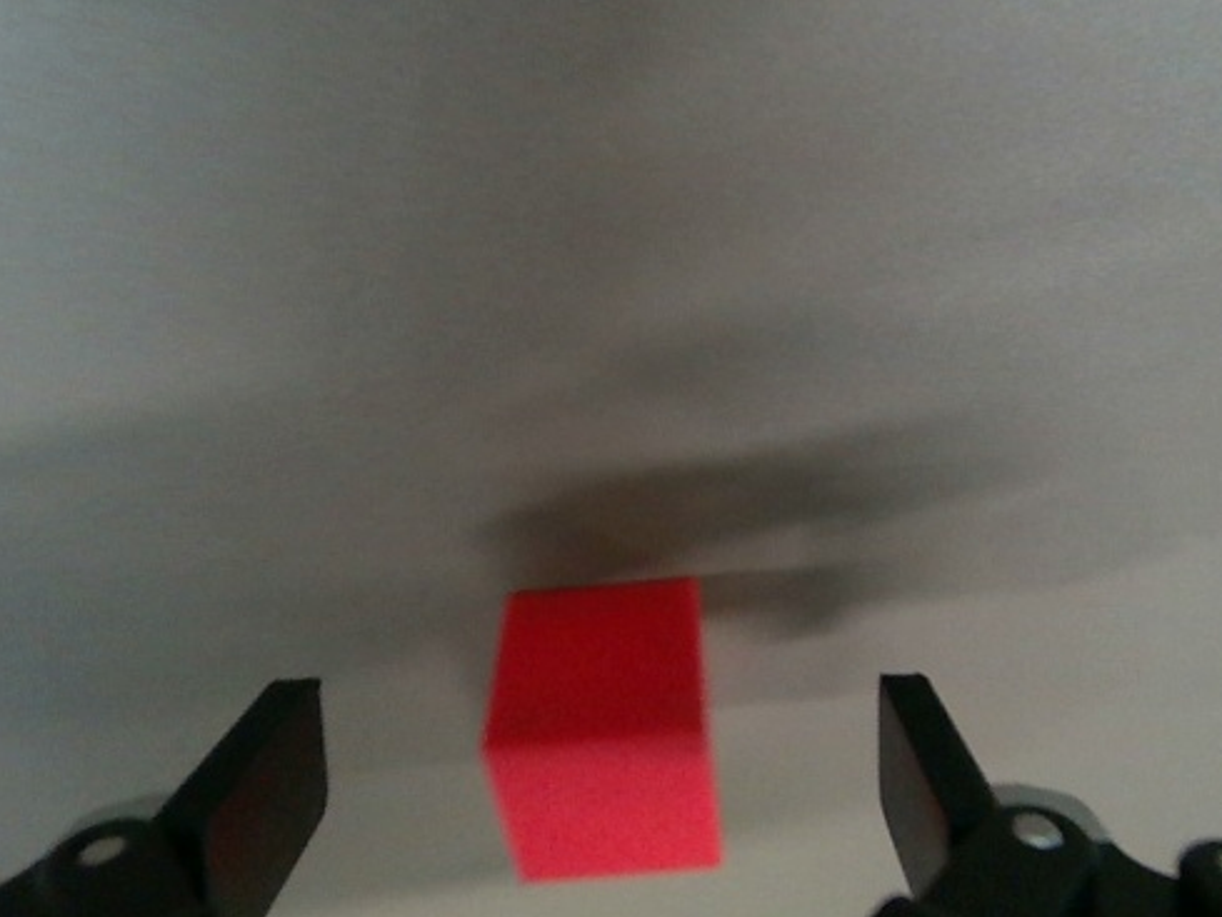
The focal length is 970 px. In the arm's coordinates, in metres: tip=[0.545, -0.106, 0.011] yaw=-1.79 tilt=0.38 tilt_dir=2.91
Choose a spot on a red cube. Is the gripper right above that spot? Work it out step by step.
Red cube: pixel (596, 743)
Where the gripper would land: (602, 693)
Gap right in the picture ≈ 0.000 m
Gap up in the picture ≈ 0.001 m
Picture right, in the arm's axes = (cos(yaw), sin(yaw)) = (cos(-1.79), sin(-1.79)) = (-0.217, -0.976)
Picture up, in the arm's axes = (-sin(yaw), cos(yaw)) = (0.976, -0.217)
Move = gap right × picture right + gap up × picture up = 0.000 × (-0.217, -0.976) + 0.001 × (0.976, -0.217) = (0.001, 0.000) m
Goal = tip + move = (0.545, -0.106) + (0.001, 0.000) = (0.546, -0.106) m
Distance to move = √(0.001² + 0.000²) = 0.001 m
Lined up (within 0.02 m)? 0.001 < 0.02, so yes
